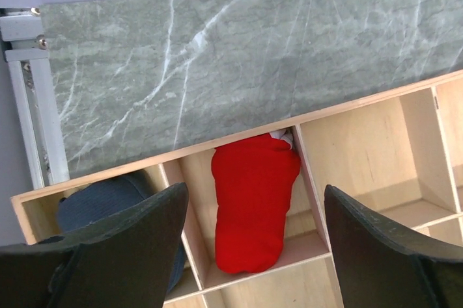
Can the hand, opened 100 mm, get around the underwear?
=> Yep.
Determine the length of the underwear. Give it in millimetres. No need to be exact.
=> Maybe 107 mm.
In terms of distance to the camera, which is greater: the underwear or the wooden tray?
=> The wooden tray, by depth.
